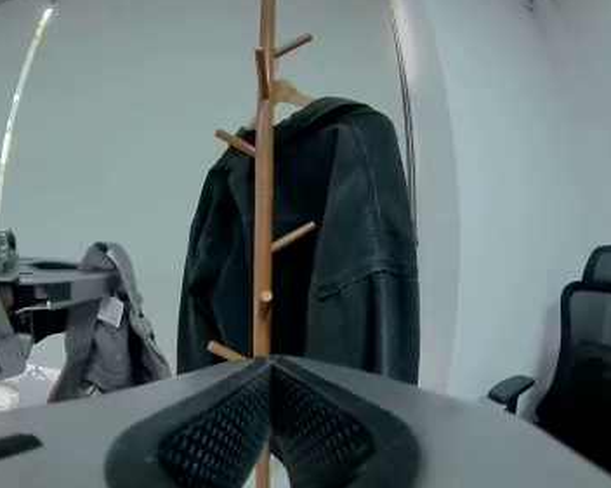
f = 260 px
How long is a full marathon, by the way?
A full marathon is about 42.2 kilometres long.
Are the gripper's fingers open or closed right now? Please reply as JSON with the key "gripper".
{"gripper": "closed"}
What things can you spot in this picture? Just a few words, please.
Coat stand, dark jacket, black chair, grey bag-like item, gripper fingers
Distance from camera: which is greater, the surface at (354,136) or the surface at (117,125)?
The surface at (117,125)
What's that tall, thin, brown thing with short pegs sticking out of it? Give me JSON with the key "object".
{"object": "coat stand"}
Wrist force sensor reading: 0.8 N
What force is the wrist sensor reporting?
The wrist sensor is reporting a force of 0.8 N.
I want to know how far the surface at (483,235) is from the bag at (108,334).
42.7 inches
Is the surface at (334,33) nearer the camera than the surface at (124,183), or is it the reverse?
The surface at (124,183)
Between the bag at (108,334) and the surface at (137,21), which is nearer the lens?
The bag at (108,334)
